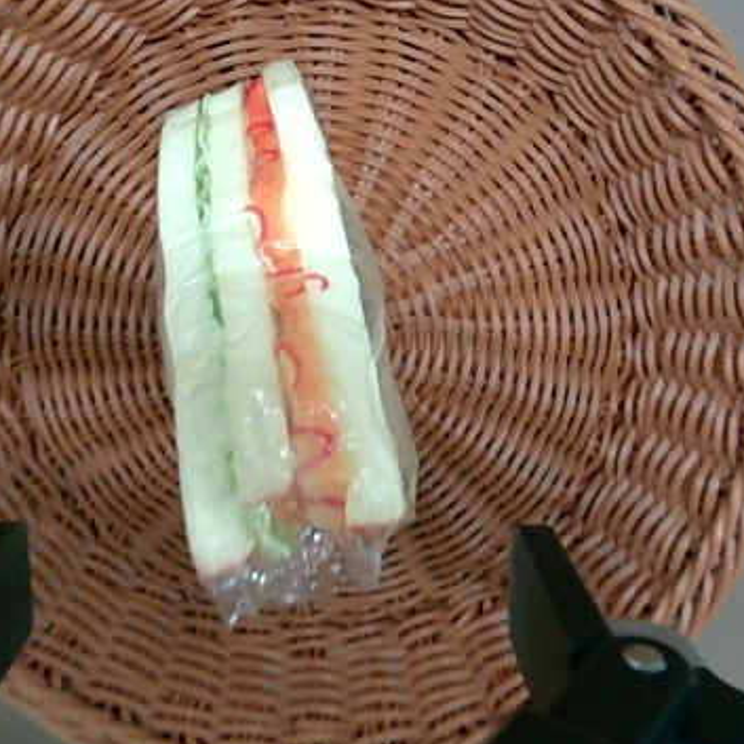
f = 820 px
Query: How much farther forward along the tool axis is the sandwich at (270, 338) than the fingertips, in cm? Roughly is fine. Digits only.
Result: 3
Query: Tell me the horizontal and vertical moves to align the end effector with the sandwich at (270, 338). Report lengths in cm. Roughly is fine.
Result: left: 0, up: 3
